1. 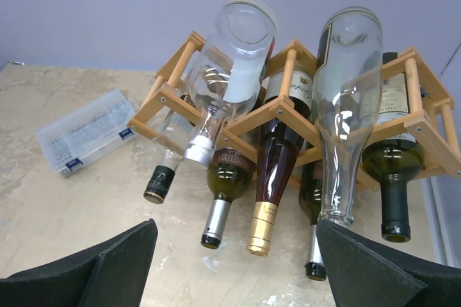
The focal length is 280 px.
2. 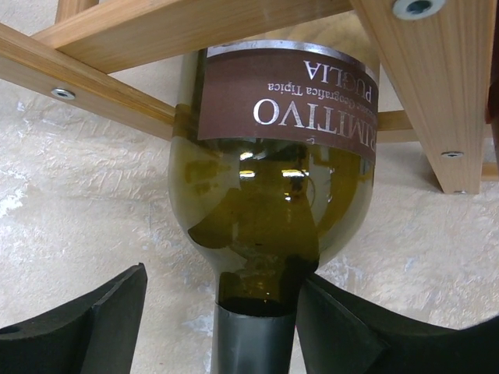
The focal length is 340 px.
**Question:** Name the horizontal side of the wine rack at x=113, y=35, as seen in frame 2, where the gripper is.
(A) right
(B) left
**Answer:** A

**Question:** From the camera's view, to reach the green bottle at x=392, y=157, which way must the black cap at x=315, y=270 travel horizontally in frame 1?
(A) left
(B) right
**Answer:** B

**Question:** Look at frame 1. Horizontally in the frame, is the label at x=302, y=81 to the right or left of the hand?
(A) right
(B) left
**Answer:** A

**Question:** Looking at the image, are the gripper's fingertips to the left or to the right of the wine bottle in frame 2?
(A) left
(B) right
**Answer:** A

